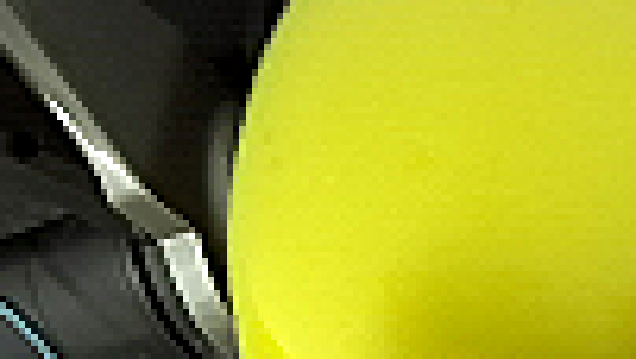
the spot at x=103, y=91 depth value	0.175 m.
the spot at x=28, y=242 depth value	0.220 m.
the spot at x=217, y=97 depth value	0.212 m.
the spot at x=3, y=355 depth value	0.232 m.
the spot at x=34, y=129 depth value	0.163 m.
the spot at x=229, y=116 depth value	0.215 m.
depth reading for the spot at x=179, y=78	0.200 m.
